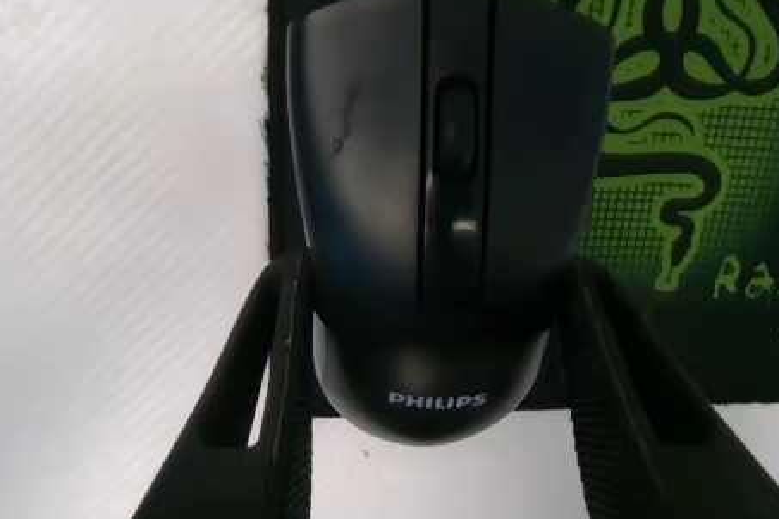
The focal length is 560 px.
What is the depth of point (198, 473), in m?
0.075
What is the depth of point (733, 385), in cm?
25.0
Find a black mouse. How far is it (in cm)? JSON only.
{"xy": [451, 76], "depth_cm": 9.3}
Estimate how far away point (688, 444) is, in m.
0.083
